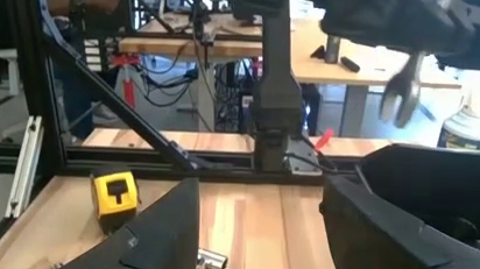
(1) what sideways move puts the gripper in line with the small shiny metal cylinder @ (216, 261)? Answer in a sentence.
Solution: To line the gripper up with the small shiny metal cylinder @ (216, 261), it needs to move 4.1 centimeters left.
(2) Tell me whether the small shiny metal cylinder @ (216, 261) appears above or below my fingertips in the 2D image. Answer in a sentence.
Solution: The small shiny metal cylinder @ (216, 261) appears below the fingertips in the 2D image.
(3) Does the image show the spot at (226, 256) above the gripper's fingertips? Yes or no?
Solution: No.
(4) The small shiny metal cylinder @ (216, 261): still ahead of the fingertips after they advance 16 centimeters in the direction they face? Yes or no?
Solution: Yes
